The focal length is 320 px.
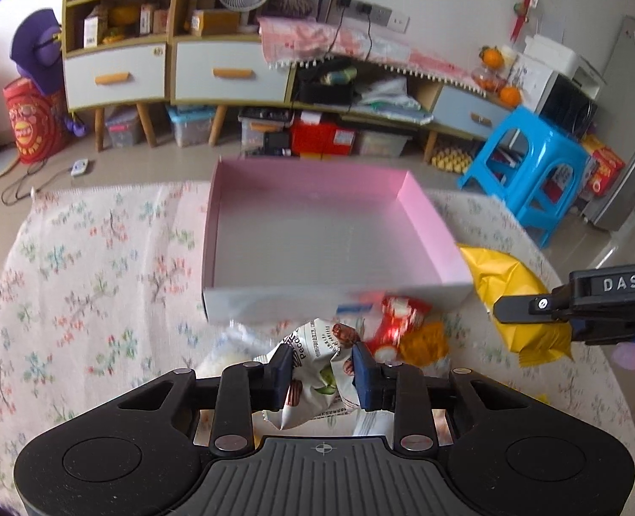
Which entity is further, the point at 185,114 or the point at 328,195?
the point at 185,114

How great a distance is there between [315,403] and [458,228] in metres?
0.379

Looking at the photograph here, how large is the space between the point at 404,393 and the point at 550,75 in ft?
5.074

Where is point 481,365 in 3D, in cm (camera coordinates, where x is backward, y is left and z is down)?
(-27.5, -16.5, 10.7)

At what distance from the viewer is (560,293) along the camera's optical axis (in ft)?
0.441

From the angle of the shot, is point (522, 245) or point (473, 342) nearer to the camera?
point (473, 342)

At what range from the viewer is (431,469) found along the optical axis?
0.048 metres

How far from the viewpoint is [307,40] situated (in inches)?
32.37

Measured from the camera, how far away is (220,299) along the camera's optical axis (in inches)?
9.11

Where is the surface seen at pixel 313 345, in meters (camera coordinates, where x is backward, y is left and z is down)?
(-0.138, 0.002, 0.039)

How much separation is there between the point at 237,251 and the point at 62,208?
0.835 ft

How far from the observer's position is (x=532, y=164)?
88.3cm

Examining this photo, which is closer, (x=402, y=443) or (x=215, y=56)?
(x=402, y=443)

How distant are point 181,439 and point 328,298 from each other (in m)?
0.200

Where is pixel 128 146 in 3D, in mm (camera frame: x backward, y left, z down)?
(-971, 697, -421)

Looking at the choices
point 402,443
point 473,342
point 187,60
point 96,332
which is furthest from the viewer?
point 187,60

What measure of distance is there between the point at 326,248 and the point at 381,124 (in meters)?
0.928

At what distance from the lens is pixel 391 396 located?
93 millimetres

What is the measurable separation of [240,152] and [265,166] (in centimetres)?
76.9

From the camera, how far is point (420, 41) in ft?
3.552

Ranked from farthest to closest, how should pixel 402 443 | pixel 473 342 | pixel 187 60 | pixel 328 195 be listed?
pixel 187 60 > pixel 328 195 > pixel 473 342 > pixel 402 443

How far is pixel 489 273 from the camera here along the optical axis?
201mm

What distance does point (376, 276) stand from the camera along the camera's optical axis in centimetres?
33.0
